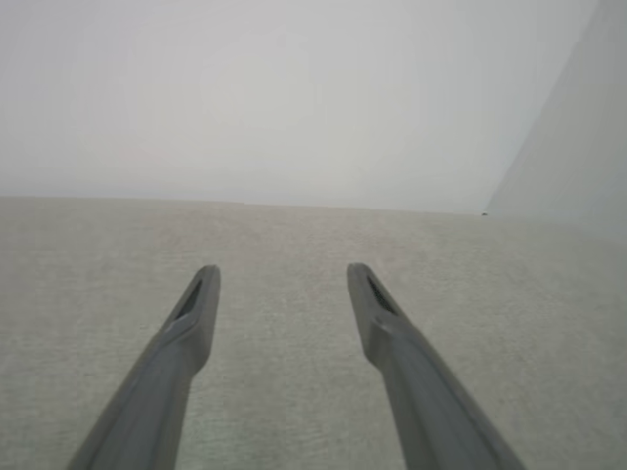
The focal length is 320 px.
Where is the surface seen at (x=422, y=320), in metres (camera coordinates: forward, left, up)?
(0.253, -0.081, -0.065)

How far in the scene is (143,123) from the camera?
16.51 inches

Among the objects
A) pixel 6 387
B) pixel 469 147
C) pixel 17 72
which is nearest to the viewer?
pixel 6 387

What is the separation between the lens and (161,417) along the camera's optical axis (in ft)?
0.202

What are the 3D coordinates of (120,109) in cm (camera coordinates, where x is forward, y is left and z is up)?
(39.9, 25.5, 16.7)

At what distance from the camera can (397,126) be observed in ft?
1.852

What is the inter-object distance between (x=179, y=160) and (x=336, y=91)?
260 millimetres

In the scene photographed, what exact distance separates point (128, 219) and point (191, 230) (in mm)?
64

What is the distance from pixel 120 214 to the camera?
30.2 centimetres

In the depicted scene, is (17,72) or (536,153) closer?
(17,72)

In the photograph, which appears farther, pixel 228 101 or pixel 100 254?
pixel 228 101

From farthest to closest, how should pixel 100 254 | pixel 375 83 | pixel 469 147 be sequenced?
1. pixel 469 147
2. pixel 375 83
3. pixel 100 254

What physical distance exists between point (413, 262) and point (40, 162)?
487mm

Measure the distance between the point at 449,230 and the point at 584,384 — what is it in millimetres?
204

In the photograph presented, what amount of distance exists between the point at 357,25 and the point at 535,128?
17.73 inches

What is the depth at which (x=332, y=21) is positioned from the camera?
1.422 ft

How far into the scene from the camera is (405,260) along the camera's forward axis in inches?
12.66

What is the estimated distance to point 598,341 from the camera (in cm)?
28.3

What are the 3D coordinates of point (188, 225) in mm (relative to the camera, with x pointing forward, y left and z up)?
(306, 122, 9)

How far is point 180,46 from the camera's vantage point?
386 mm

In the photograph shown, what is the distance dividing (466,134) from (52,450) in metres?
0.698

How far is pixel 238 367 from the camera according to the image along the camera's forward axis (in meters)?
0.188

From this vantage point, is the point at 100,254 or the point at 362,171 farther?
the point at 362,171
